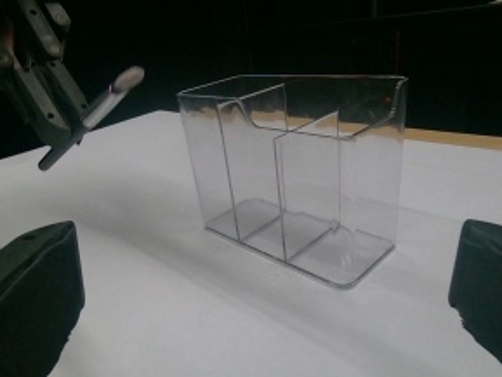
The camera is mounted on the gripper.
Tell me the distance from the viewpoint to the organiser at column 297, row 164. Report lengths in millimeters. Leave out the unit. 189
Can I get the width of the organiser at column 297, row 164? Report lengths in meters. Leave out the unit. 0.13
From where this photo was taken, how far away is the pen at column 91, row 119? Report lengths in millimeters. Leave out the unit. 184
